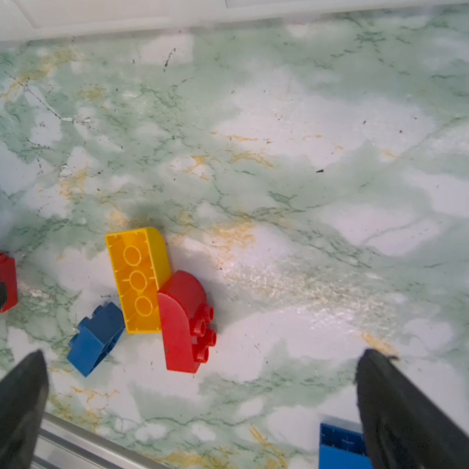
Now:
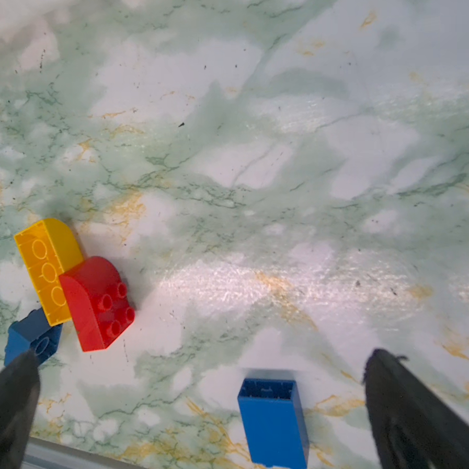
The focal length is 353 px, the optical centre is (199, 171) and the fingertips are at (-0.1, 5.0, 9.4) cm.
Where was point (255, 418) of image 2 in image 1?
[333, 466]
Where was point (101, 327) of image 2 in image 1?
[193, 350]
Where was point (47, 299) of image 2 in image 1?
[129, 306]
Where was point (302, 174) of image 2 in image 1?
[443, 255]
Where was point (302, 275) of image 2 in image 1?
[413, 348]
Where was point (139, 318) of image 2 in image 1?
[219, 342]
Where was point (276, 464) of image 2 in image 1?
out of view
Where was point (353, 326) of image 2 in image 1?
[452, 406]
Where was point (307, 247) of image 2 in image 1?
[426, 323]
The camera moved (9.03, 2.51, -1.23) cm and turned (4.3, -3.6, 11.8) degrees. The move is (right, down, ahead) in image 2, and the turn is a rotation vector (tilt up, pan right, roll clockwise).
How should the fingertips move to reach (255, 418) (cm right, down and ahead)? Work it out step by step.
Match in image 1: (333, 466)
Lens distortion: small
Without the rotation = (333, 466) rotated by (-4.3, 3.6, -11.8) degrees = (436, 484)
Shift in x = 436 - 255 = 181 px
Pixels from centre = 436 - 199 = 237 px
Depth = (focal length * move right - pixels from centre * move ahead) / shift = (353 * 9.03 - 237 * (-1.23)) / 181 = (3187.59 - (-291.51)) / 181 = 3479.1 / 181 = 19.2 cm
Right of the camera ≈ 3.0 cm
Down from the camera ≈ 12.7 cm
From the fingertips = (right, down, depth) - fingertips = (3.0, 12.7, 19.2) - (-0.1, 5.0, 9.4) = (3.1, 7.7, 9.8) cm
Would the fingertips close on that exact spot? no
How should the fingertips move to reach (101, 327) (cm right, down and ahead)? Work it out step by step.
Match in image 1: (193, 350)
Lens distortion: small
Without the rotation = (193, 350) rotated by (-4.3, 3.6, -11.8) degrees = (257, 380)
Shift in x = 257 - 101 = 156 px
Pixels from centre = 257 - 199 = 58 px
Depth = (focal length * move right - pixels from centre * move ahead) / shift = (353 * 9.03 - 58 * (-1.23)) / 156 = (3187.59 - (-71.34)) / 156 = 3258.93 / 156 = 20.9 cm
Right of the camera ≈ -5.9 cm
Down from the camera ≈ 8.7 cm
From the fingertips = (right, down, depth) - fingertips = (-5.9, 8.7, 20.9) - (-0.1, 5.0, 9.4) = (-5.8, 3.7, 11.5) cm
Would the fingertips close on that exact spot? no
